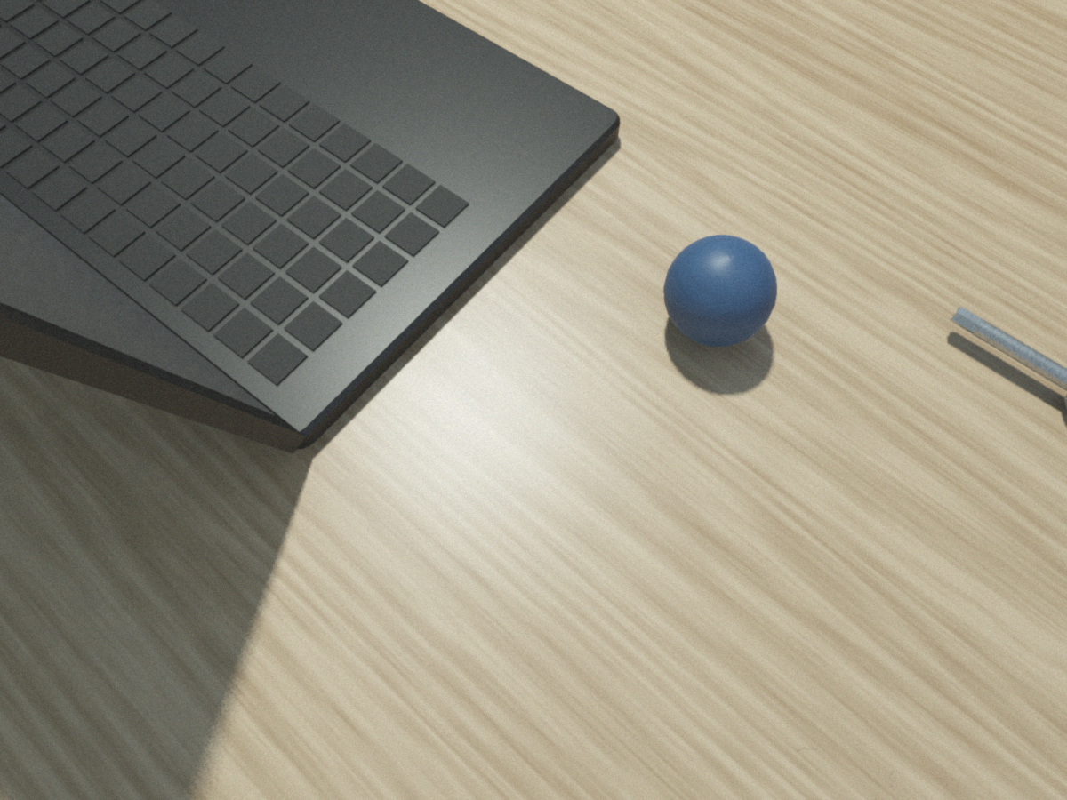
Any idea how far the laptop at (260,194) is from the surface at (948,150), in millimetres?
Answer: 309
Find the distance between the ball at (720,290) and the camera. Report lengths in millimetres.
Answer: 298
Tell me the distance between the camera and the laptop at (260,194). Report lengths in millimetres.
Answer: 350
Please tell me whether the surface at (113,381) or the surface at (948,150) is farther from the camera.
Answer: surface at (948,150)
